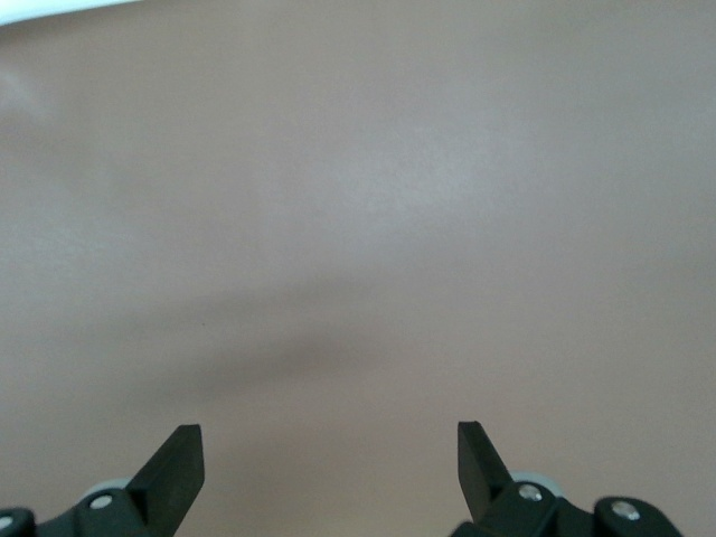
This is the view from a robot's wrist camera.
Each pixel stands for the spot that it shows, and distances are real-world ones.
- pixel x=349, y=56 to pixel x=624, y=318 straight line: 55.3 cm.
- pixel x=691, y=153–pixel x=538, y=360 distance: 37.1 cm.
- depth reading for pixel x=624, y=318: 64.0 cm.
